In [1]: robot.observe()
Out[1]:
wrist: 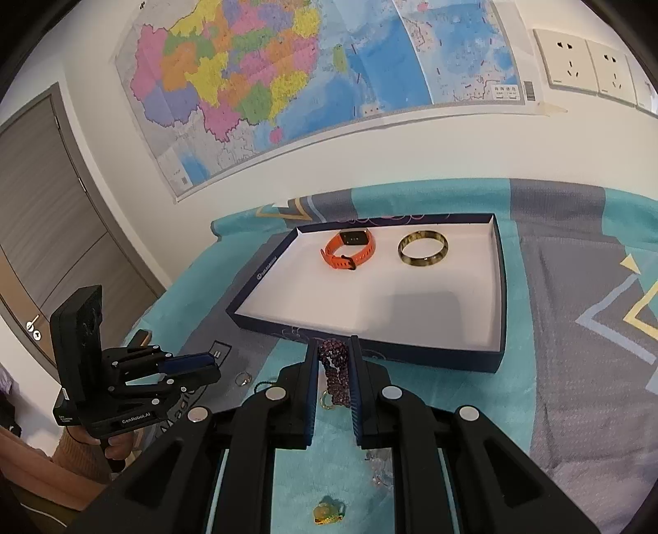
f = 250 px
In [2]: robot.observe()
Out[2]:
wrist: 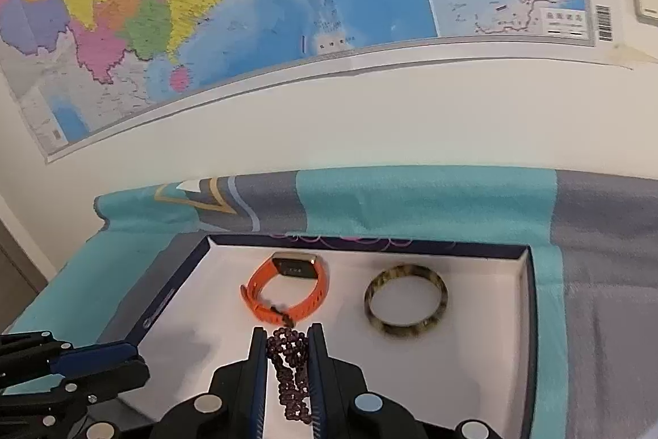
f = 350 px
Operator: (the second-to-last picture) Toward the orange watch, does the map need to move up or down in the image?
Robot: Down
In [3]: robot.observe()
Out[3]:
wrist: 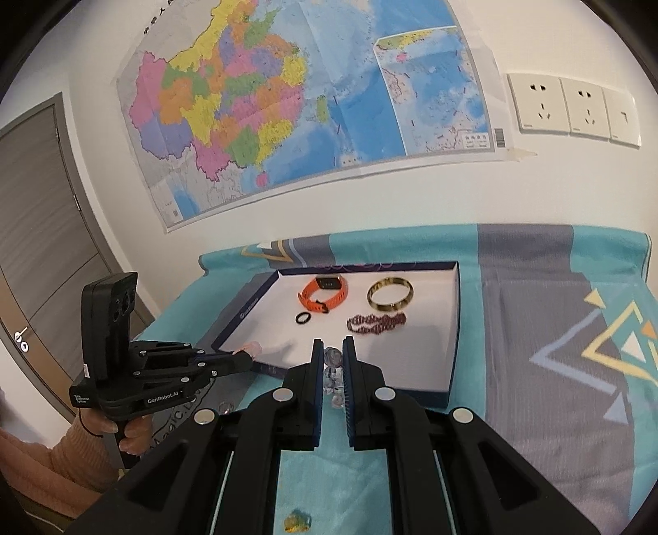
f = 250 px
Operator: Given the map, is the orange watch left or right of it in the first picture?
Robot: Right
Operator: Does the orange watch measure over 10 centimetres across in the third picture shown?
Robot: No
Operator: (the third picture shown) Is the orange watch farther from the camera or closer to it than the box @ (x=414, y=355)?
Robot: Farther
